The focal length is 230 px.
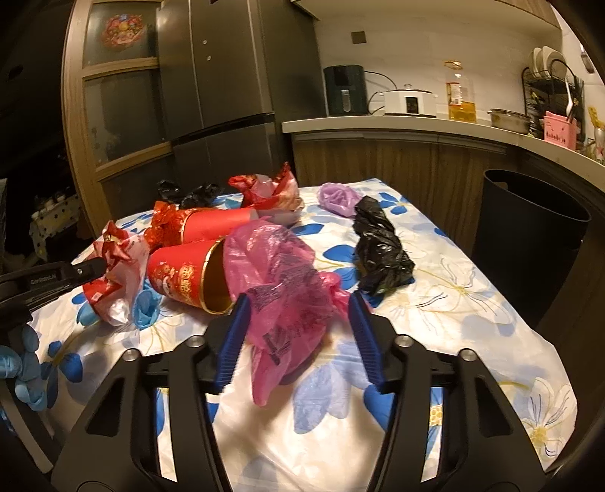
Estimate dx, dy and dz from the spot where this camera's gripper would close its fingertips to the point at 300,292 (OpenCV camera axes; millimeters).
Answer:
(-1, -6, 3)

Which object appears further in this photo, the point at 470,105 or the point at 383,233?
the point at 470,105

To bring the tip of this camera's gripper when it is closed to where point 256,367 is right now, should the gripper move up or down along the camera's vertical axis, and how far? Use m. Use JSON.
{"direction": "down", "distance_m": 0.032}

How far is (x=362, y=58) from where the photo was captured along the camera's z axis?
1.023 meters

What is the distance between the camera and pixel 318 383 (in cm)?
13.9

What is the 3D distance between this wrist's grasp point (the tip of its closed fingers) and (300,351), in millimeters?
37

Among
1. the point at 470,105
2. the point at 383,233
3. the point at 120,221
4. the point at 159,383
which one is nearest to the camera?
the point at 159,383

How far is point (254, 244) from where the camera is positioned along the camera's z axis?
0.148 metres

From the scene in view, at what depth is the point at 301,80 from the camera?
986 millimetres

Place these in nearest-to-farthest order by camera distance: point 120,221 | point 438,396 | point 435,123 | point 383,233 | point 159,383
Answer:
point 159,383
point 438,396
point 383,233
point 120,221
point 435,123

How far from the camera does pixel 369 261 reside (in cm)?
19.6

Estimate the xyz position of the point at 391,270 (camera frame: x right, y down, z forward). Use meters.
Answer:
(0.080, 0.026, 0.187)

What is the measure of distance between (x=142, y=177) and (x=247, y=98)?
786 millimetres

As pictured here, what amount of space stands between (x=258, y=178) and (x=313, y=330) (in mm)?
229

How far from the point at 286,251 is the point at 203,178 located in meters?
1.144

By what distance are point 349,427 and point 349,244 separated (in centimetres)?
20.5

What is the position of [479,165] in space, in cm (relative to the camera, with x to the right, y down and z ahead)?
(67.3, -28.2, 63.0)

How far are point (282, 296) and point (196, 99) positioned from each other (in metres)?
1.149

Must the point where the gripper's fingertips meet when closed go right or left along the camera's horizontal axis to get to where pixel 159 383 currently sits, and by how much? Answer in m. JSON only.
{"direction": "left", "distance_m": 0.052}

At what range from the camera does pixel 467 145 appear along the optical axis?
2.041ft

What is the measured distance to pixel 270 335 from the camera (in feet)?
0.377

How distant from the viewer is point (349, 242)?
0.919 feet

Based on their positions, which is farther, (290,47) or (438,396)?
(290,47)

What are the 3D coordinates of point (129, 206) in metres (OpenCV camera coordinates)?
(-0.958, -0.194, 1.035)

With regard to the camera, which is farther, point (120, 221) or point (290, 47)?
point (290, 47)

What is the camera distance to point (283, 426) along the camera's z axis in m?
0.114

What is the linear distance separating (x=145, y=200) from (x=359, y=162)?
1.184 metres
